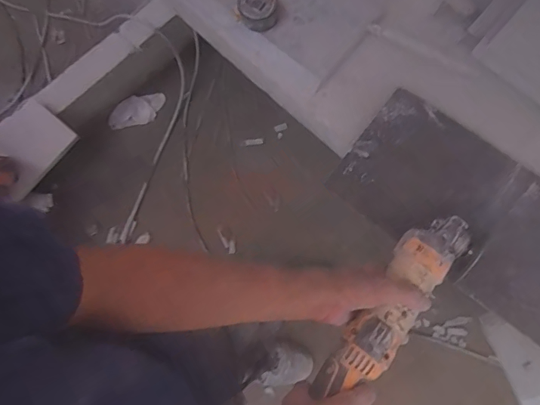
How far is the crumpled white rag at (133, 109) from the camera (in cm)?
152.6
